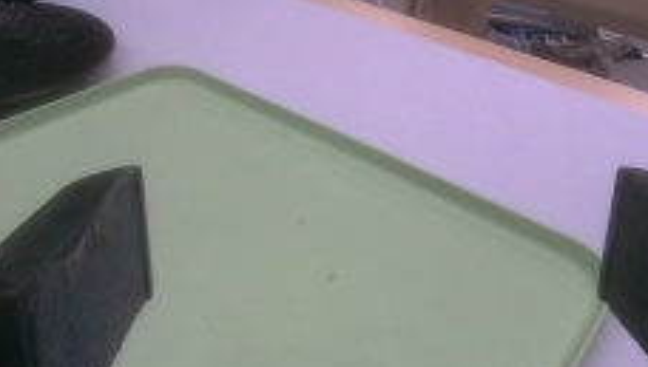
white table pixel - [456, 115]
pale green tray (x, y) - [316, 285]
